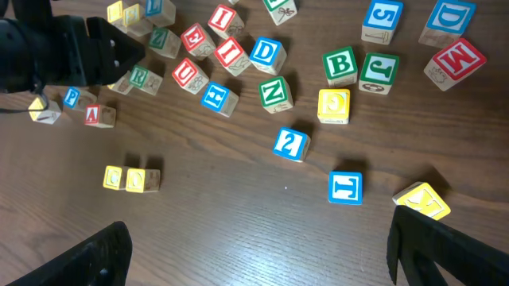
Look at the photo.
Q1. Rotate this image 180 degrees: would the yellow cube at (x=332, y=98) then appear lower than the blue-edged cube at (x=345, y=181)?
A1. yes

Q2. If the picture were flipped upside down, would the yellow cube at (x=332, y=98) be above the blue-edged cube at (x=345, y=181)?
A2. no

